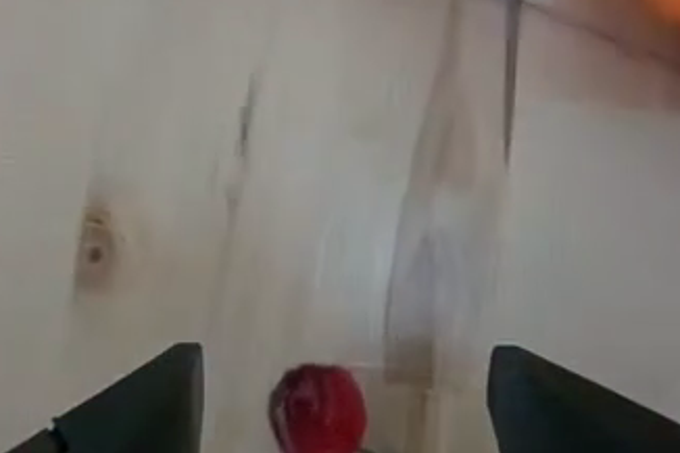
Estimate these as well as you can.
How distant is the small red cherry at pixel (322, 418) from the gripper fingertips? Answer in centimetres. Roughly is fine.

2 centimeters

